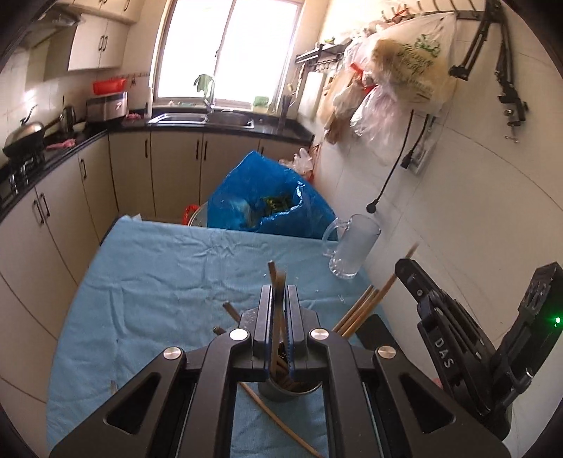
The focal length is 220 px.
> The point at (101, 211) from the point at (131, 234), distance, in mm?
roughly 1126 mm
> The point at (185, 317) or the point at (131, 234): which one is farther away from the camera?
the point at (131, 234)
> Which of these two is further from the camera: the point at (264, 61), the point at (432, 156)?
the point at (264, 61)
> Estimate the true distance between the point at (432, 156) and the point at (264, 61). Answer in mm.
roughly 1688 mm
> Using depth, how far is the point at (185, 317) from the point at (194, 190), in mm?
roughly 1265 mm
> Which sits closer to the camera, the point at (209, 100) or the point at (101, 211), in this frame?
the point at (101, 211)
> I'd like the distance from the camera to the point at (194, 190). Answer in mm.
roughly 1440 mm
